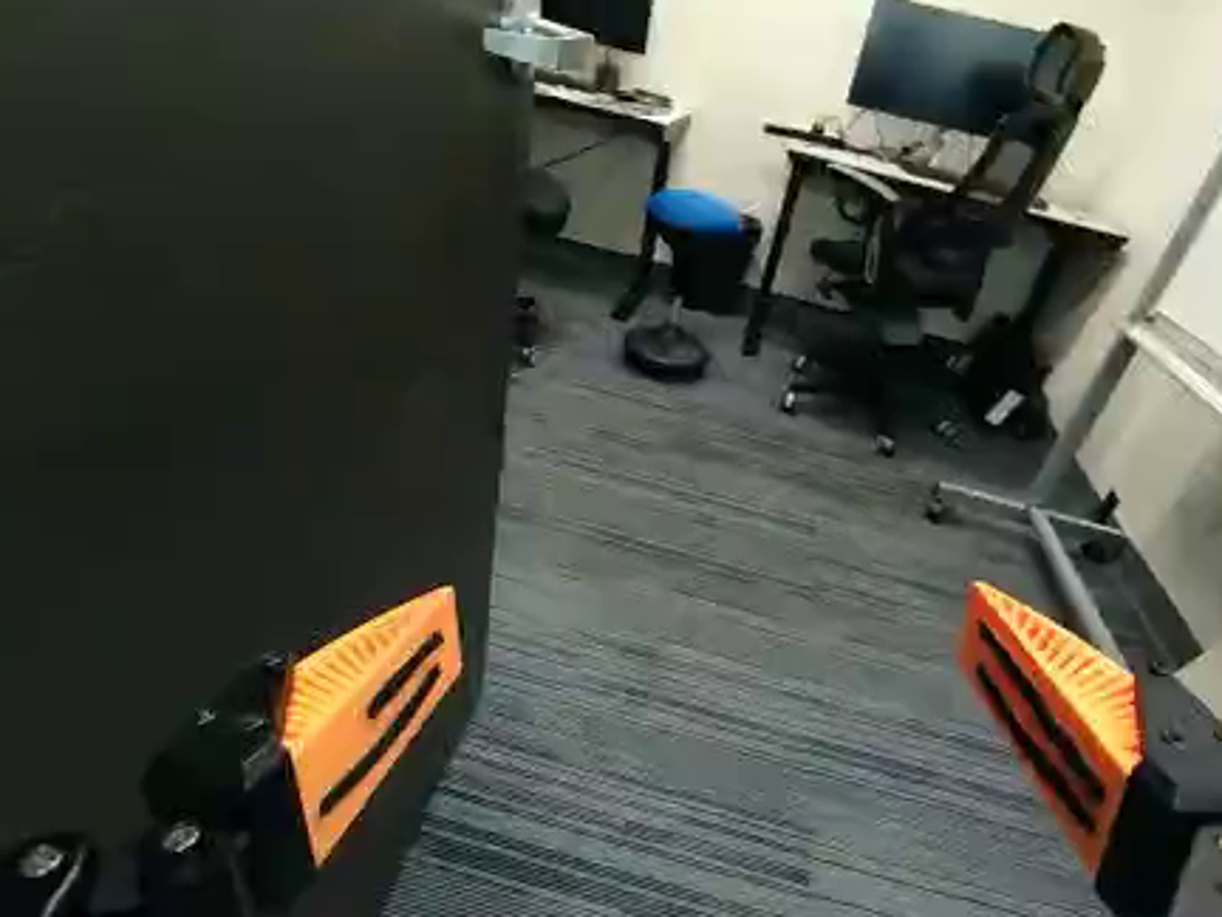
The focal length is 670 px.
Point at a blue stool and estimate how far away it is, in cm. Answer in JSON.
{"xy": [711, 239], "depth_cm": 214.6}
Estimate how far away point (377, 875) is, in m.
0.823
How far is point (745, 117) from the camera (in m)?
2.846
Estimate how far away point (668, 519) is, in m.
1.726
